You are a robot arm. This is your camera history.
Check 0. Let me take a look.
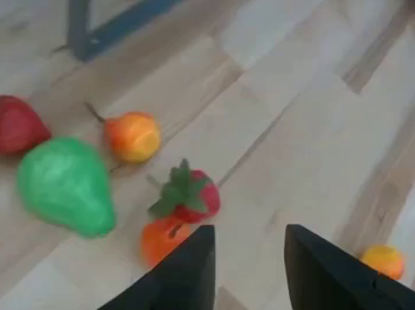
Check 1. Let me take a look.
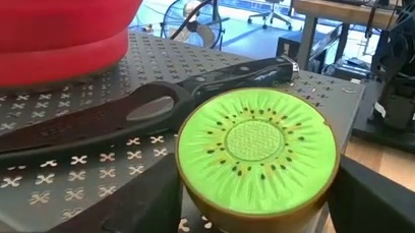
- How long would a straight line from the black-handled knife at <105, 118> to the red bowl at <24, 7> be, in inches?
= 2.4
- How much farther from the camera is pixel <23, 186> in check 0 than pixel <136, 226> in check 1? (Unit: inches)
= 5.4
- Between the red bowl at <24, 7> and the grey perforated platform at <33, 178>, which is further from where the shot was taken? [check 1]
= red bowl
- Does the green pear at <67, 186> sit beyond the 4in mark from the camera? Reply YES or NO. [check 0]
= YES
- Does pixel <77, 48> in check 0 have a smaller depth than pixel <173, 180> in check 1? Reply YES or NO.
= NO
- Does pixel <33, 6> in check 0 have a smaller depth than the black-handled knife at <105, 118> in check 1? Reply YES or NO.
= NO
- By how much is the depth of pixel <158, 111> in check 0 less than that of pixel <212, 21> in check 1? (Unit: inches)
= 117.8
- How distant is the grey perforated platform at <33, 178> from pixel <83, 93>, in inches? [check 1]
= 2.9
